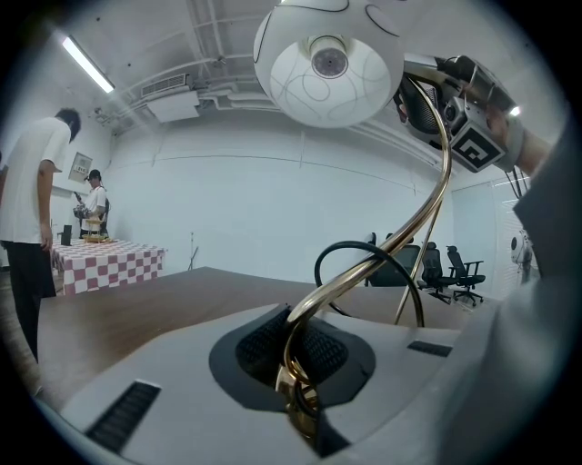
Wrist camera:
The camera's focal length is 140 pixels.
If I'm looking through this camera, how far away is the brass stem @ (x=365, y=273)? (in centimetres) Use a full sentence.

The camera is separated from the brass stem @ (x=365, y=273) by 8.6 centimetres.

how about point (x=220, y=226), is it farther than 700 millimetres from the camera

yes

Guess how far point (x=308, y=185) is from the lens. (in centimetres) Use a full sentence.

From the lens, point (x=308, y=185) is about 185.9 centimetres away.

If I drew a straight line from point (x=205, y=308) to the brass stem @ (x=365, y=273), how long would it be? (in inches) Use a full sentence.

The real-world distance between point (x=205, y=308) and the brass stem @ (x=365, y=273) is approximately 16.4 inches.

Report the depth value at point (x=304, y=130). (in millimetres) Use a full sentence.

In this image, the depth of point (x=304, y=130) is roughly 1885 millimetres.

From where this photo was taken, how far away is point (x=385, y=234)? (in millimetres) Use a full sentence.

The distance from the camera to point (x=385, y=234) is 1965 millimetres.

